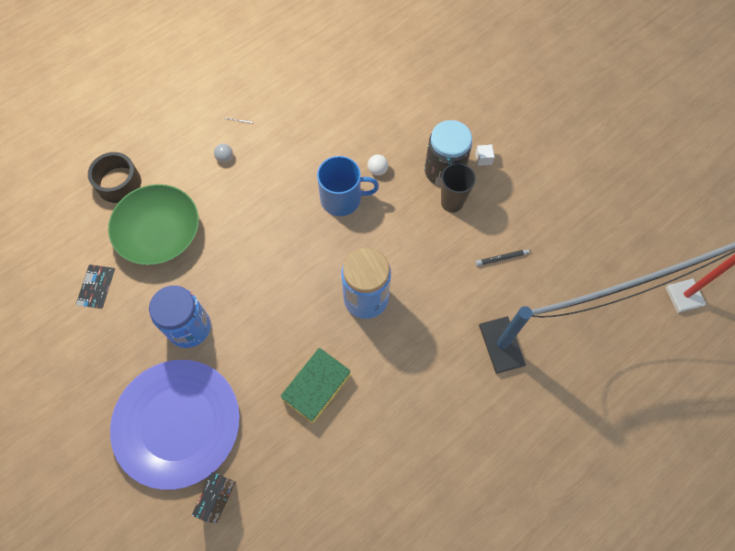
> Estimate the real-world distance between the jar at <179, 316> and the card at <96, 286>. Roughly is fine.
roughly 26 centimeters
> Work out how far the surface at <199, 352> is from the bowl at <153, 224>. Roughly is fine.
roughly 29 centimeters
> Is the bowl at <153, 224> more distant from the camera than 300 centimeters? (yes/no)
no
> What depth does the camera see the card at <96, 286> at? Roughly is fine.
roughly 125 centimeters
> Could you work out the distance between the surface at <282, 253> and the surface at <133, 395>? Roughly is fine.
roughly 38 centimeters
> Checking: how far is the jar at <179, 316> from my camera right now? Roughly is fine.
roughly 109 centimeters
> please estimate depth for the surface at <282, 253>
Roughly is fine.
roughly 128 centimeters
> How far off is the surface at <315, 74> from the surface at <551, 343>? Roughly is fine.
roughly 78 centimeters
